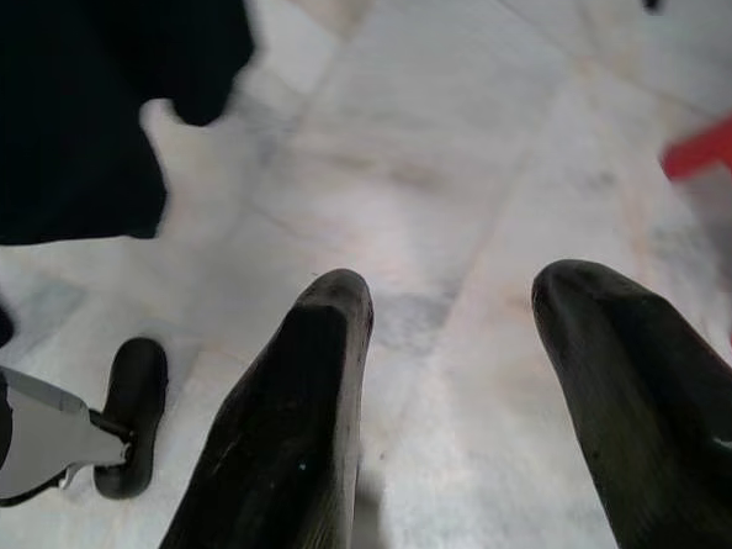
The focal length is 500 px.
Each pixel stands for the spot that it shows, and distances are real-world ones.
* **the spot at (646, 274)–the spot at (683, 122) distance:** 11.1 inches
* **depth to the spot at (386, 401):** 25.2 inches
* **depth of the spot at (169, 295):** 26.0 inches
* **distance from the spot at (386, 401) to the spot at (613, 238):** 15.4 inches
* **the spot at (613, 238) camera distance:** 27.3 inches
